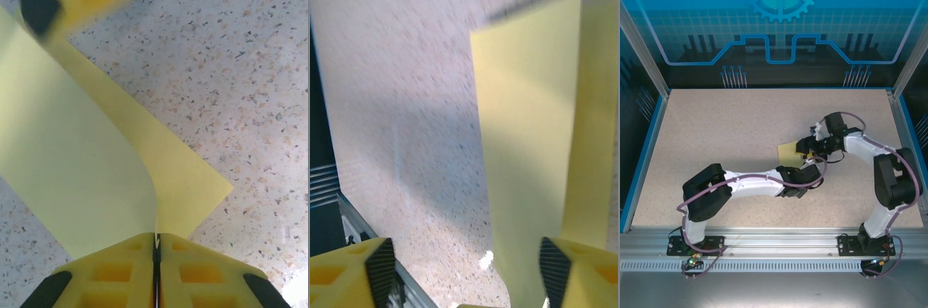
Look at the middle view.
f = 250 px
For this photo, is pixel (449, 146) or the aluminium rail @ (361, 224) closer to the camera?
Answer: Pixel (449, 146).
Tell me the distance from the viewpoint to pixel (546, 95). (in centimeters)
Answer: 15.9 cm.
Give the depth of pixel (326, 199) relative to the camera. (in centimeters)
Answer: 73.7 cm.
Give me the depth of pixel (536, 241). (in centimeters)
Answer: 18.7 cm.
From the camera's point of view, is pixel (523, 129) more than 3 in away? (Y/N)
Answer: Y.
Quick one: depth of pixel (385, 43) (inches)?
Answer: 12.3 in.
